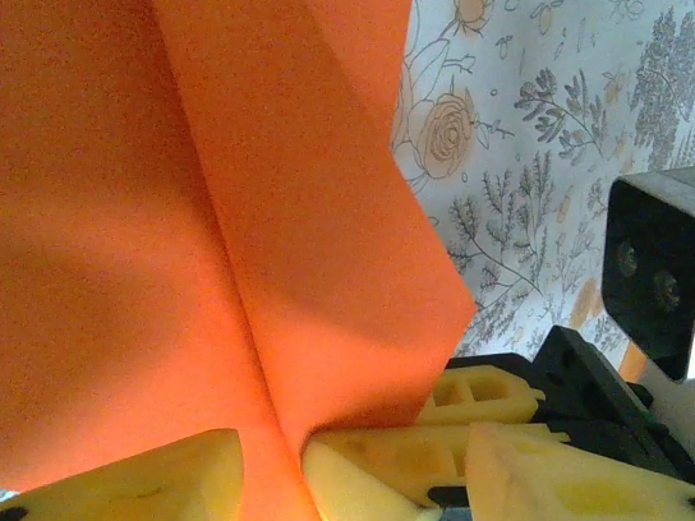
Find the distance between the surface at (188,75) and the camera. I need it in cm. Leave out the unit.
9
